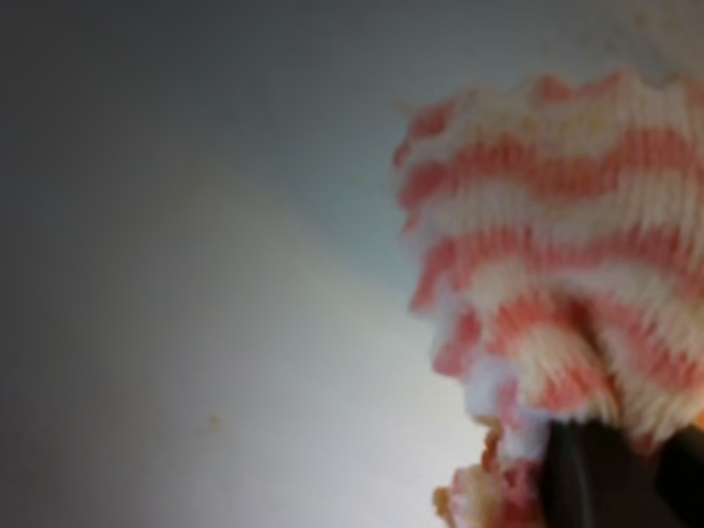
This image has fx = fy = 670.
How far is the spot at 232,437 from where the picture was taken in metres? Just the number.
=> 0.233
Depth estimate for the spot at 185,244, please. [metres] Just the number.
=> 0.230
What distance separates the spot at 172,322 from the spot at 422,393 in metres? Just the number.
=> 0.093
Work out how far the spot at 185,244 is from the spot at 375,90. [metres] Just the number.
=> 0.084
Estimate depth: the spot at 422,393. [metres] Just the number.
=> 0.203
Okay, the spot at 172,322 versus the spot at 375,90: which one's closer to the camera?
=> spot at 375,90
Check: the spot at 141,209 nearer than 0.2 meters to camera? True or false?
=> False
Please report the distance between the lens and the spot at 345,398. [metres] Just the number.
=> 0.213
